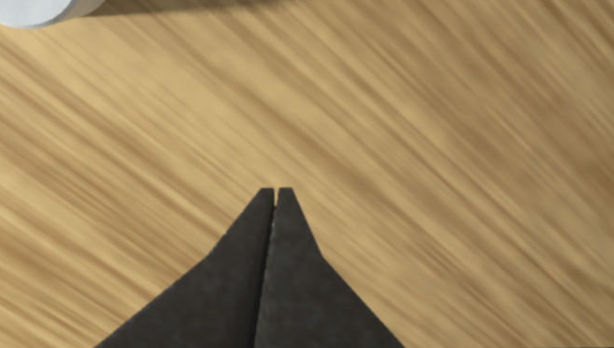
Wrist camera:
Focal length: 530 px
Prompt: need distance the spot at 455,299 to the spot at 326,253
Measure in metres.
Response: 0.07

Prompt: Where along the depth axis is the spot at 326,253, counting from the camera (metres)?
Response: 0.24

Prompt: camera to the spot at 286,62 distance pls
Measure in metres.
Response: 0.21

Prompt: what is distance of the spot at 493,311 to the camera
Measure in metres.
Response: 0.25

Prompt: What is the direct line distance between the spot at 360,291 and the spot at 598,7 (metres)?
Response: 0.16

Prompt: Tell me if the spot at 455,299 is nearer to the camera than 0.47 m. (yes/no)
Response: Yes.

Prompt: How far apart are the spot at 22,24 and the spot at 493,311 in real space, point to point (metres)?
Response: 0.23

